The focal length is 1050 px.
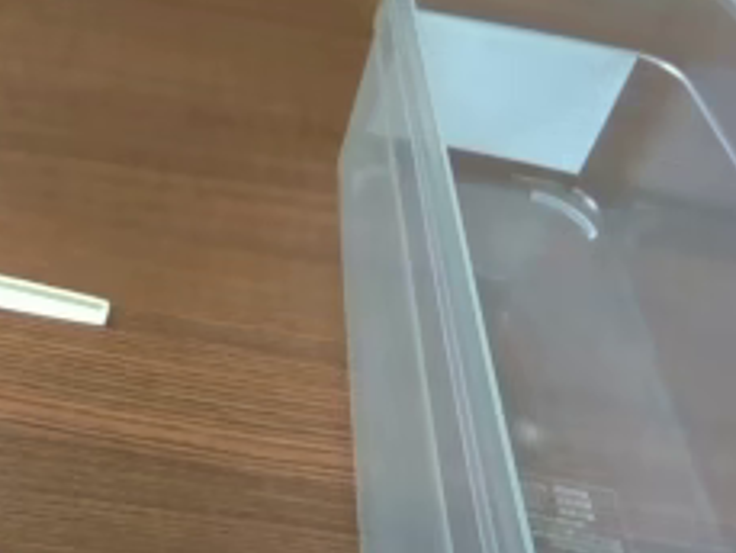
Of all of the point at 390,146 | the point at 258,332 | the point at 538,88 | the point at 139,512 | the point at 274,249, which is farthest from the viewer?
the point at 538,88

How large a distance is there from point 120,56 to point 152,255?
0.139 metres

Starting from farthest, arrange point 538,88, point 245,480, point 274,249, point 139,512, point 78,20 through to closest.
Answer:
point 78,20 → point 538,88 → point 274,249 → point 245,480 → point 139,512

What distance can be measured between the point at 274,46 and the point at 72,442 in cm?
26.8

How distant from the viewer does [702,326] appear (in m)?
0.412

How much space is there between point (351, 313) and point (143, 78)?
0.536 feet

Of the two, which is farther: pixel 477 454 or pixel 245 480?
pixel 245 480

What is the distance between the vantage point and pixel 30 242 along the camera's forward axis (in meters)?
0.349

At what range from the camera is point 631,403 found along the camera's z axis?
377mm

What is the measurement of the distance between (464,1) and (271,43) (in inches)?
5.02

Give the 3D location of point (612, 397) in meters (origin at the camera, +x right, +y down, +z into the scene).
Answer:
(0.079, 0.040, 0.377)

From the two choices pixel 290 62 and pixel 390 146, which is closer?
pixel 390 146

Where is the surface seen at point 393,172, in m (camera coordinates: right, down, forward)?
(0.006, -0.030, 0.309)

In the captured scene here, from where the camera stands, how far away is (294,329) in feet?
1.165

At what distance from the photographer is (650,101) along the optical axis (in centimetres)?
43.6

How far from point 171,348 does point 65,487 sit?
2.61 inches

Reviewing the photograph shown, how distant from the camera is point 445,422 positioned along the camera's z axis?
21.7 cm

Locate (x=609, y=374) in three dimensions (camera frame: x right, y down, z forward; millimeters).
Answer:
(80, 34, 386)

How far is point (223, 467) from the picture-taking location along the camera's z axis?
301mm

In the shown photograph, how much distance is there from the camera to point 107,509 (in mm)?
277

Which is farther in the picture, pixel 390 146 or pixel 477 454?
pixel 390 146

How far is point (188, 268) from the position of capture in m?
0.363

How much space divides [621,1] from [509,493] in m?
0.271
